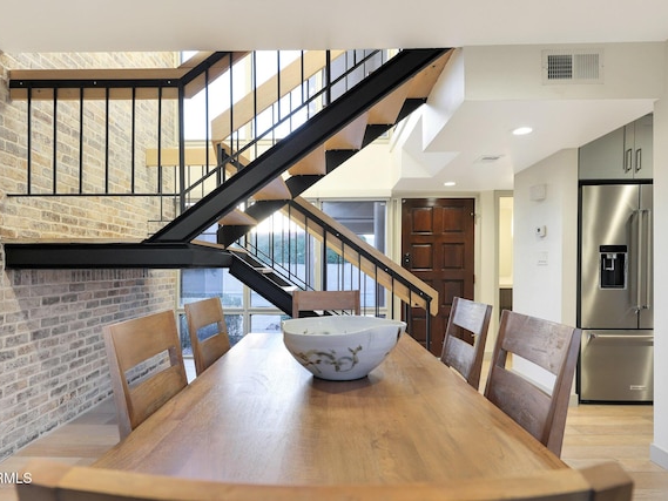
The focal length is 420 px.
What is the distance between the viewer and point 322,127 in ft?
7.65

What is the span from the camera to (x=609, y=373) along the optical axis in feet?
11.3

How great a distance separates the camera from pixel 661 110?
2351 millimetres

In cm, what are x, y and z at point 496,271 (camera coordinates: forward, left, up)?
(522, -197, -26)

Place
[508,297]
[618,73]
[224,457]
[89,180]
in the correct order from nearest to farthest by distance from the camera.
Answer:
1. [224,457]
2. [618,73]
3. [89,180]
4. [508,297]

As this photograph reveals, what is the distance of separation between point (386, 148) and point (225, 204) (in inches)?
133

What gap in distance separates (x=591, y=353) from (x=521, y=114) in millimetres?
2088

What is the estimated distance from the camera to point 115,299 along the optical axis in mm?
3617

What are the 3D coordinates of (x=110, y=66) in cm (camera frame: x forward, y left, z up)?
(359, 191, 158)

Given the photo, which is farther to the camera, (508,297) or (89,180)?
(508,297)

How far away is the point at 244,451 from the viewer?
0.80 m

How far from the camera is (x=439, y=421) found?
3.17 ft

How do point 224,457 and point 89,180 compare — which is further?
point 89,180

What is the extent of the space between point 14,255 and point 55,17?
4.25 feet

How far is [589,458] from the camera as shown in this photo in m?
2.55

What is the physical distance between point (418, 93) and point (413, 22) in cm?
87

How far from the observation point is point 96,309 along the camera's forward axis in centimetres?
335

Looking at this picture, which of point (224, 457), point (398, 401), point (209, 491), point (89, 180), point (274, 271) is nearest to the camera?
point (209, 491)

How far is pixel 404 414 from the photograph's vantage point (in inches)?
39.8

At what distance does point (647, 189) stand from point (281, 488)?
13.0ft

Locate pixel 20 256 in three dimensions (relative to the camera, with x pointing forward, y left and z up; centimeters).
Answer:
(236, 178, -3)

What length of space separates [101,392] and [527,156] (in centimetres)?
400

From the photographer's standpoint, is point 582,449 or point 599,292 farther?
point 599,292
